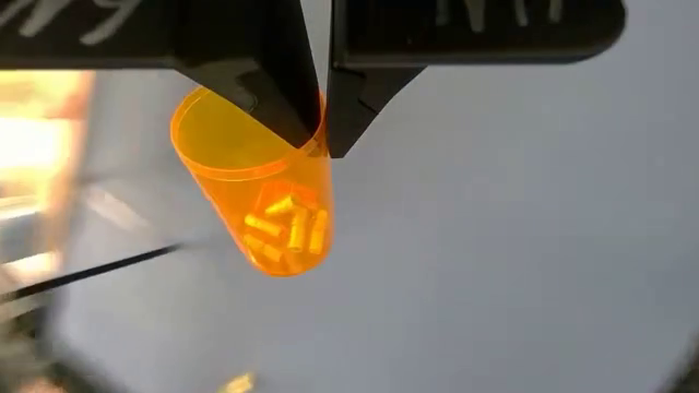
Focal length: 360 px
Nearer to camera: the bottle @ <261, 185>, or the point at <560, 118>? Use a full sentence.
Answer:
Between the bottle @ <261, 185> and the point at <560, 118>, the one closer to the camera is the bottle @ <261, 185>.
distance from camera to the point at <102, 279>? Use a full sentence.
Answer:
In this image, the depth of the point at <102, 279> is roughly 0.527 m.
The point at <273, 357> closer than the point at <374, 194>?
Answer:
no
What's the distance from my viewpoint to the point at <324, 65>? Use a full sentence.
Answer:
The point at <324, 65> has a depth from the camera of 0.364 m.
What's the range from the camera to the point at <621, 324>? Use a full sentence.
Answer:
Measured from the camera, the point at <621, 324> is 0.297 m away.
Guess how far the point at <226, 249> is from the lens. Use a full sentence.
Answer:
The camera sees the point at <226, 249> at a depth of 0.437 m.
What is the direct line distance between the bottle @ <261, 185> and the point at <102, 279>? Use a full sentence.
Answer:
The direct distance between the bottle @ <261, 185> and the point at <102, 279> works out to 0.555 m.
